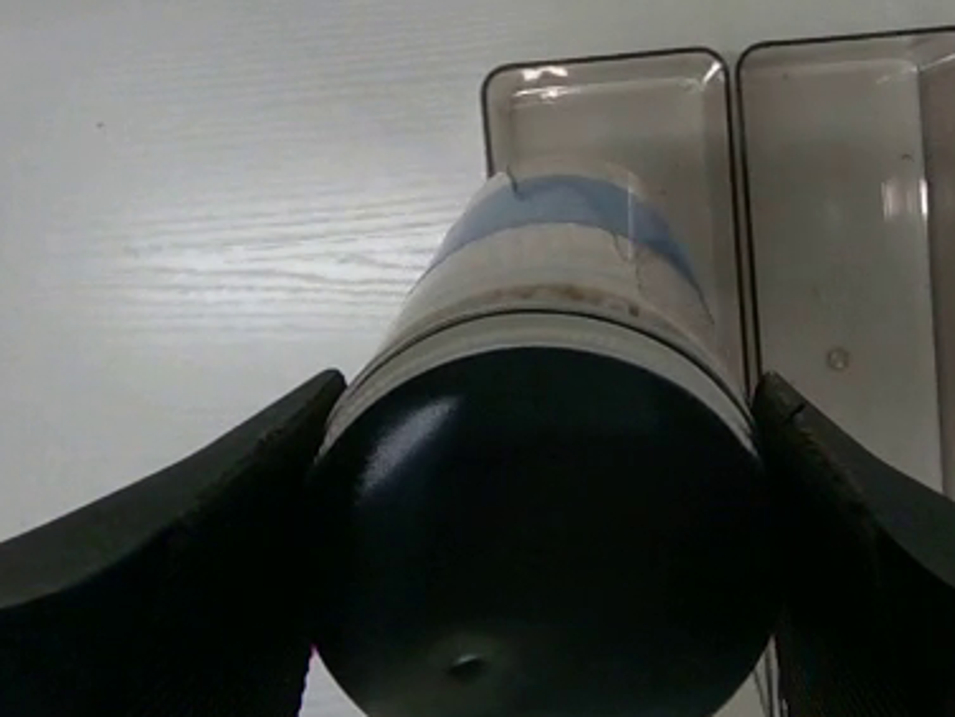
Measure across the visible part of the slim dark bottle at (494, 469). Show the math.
True span ≈ 5.1 cm
Opposite edges: (312, 473), (760, 464)
Span in the image = √((760 - 312)² + (473 - 464)²) = 448 px
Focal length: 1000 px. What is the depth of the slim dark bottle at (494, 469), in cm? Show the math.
Distance = focal length × true span / span in the image = 1000 × 5.1 / 448 = 11.4 cm
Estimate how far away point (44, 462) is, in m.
0.385
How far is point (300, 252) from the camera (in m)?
0.378
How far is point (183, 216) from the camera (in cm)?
37.7
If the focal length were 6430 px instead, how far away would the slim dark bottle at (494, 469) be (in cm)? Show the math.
Distance = focal length × true span / span in the image = 6430 × 5.1 / 448 = 73.2 cm
